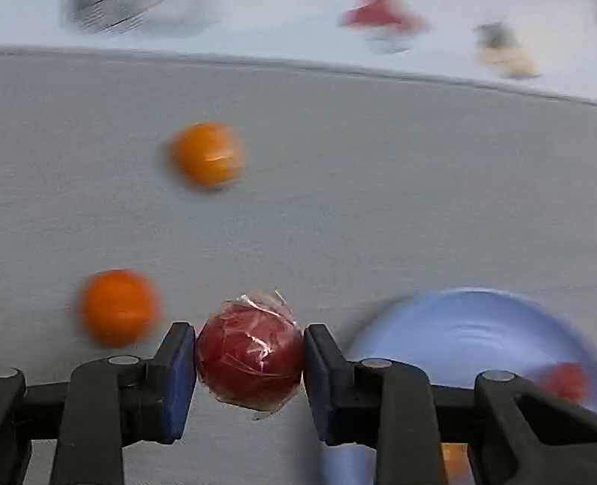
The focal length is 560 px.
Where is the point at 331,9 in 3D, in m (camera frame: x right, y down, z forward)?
(0.032, -0.203, 0.462)

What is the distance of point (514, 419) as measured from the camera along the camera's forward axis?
8.3 centimetres

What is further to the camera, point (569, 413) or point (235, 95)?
point (235, 95)

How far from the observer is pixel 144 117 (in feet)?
1.14

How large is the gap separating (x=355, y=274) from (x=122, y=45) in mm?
236

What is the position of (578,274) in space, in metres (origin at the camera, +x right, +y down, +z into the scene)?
(0.209, 0.026, 0.381)

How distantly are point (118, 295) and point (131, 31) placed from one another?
0.24 m

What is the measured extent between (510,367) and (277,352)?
217 mm

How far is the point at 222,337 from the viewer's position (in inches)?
5.66

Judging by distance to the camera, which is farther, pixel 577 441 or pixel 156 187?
pixel 156 187

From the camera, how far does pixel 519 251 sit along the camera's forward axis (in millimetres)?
376

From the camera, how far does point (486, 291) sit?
1.012 feet

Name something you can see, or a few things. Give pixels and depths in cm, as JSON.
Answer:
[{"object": "red fruit", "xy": [567, 380], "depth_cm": 29.1}, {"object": "blue plate", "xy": [465, 339], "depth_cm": 30.9}]

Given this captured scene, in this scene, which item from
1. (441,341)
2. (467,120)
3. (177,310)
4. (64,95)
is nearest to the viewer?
(177,310)

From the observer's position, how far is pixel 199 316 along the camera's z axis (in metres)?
0.28

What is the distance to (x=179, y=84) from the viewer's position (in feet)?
1.23

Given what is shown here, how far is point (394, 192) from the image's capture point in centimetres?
37.5

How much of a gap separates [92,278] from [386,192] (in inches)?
7.79
